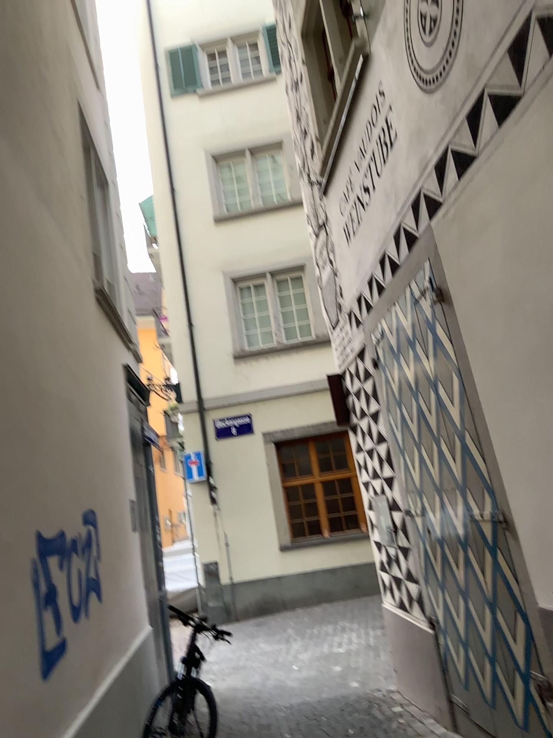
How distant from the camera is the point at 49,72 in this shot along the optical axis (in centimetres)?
453

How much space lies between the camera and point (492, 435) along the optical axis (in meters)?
2.88

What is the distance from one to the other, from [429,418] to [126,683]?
113 inches

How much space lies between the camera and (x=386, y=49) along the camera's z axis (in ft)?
11.6

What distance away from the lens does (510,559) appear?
288 centimetres

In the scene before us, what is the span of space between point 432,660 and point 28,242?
3.84m

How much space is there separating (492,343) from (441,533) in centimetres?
153

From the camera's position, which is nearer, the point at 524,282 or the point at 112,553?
the point at 524,282

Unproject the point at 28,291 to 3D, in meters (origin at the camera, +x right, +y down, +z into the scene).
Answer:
(-1.23, -0.37, 3.04)

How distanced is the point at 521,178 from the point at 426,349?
4.52 feet

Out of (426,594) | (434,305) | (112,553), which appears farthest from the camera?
(112,553)

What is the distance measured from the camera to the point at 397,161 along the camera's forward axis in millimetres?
3508

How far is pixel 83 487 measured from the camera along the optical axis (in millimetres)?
3846

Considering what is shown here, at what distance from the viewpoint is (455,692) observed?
3.90 metres

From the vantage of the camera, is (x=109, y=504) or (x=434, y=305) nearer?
(x=434, y=305)

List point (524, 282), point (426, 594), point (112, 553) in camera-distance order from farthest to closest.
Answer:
point (112, 553)
point (426, 594)
point (524, 282)

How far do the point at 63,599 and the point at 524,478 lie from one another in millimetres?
2226

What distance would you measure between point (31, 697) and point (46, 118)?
3526mm

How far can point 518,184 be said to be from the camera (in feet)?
7.65

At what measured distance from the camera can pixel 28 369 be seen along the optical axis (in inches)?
111

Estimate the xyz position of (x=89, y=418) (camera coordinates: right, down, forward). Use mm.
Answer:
(-1342, 364, 4383)

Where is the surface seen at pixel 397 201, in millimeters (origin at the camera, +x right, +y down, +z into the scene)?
(692, -952, 3551)
